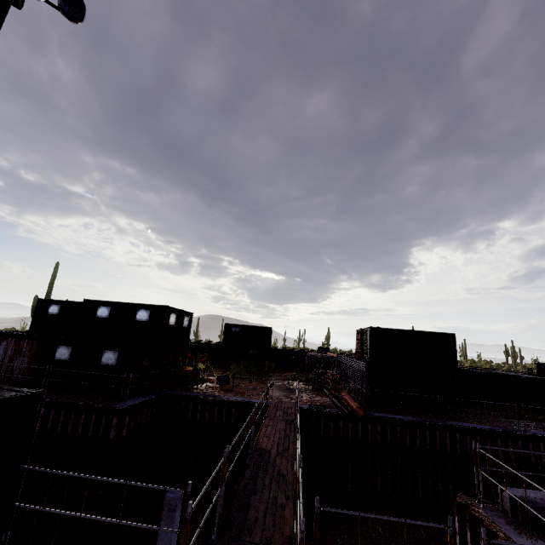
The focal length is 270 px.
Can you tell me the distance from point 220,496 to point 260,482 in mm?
2254

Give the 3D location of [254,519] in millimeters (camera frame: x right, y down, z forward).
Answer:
(-369, 4965, 5488)

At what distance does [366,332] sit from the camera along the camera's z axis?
2244cm

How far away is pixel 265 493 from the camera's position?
21.1 feet

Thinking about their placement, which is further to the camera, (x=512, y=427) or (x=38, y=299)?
(x=38, y=299)

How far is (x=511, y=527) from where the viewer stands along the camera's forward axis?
6.01 m

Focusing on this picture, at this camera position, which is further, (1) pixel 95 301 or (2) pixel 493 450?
(1) pixel 95 301

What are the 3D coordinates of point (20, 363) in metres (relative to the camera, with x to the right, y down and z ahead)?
(-14.45, 5.21, 15.65)

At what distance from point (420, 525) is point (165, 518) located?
1177cm

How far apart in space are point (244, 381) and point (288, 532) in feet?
61.3

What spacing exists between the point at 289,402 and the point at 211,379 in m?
7.43

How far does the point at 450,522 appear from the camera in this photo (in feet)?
12.1

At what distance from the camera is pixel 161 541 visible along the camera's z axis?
36.5ft

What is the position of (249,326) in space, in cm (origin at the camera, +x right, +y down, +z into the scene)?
(-286, 686, 3459)

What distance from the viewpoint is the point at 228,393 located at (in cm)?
1725

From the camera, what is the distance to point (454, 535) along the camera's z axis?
41.6 feet

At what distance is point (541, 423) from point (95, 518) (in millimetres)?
22697

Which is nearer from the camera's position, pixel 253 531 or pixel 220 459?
pixel 253 531

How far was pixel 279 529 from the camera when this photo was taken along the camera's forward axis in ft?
17.4

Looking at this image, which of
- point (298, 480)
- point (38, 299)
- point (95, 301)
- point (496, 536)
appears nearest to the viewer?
point (298, 480)

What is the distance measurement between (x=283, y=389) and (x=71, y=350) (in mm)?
14025

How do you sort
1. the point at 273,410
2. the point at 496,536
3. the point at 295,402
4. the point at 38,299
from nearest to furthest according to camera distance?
the point at 496,536
the point at 273,410
the point at 295,402
the point at 38,299

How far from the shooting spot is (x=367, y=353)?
70.7 ft
